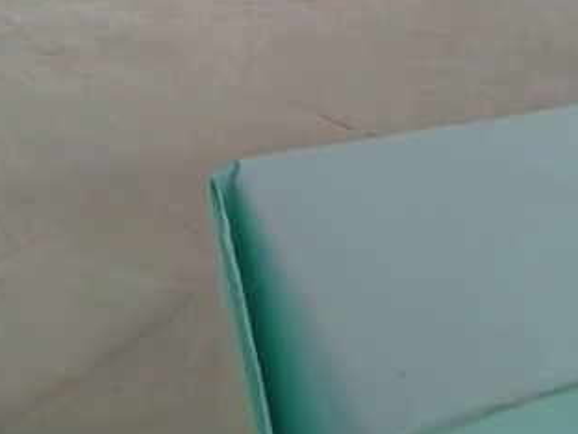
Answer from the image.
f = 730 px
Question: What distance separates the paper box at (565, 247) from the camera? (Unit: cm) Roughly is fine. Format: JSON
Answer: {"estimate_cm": 7}

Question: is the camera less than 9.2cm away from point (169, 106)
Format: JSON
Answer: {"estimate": false}

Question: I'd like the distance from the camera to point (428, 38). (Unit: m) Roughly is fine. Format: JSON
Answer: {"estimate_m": 0.25}

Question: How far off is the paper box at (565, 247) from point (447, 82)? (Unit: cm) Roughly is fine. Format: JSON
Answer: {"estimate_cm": 18}

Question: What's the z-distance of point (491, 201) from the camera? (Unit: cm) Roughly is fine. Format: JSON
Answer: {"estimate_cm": 8}

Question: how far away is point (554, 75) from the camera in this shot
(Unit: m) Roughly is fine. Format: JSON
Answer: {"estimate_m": 0.25}

